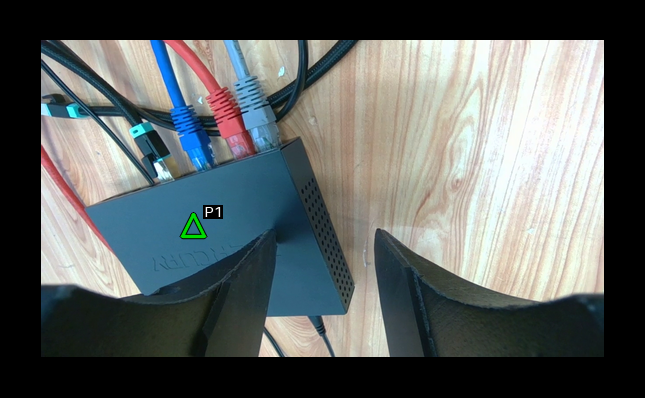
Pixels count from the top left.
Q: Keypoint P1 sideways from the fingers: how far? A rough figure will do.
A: left by 77 mm
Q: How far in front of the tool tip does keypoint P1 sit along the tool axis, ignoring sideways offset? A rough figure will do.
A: about 13 mm
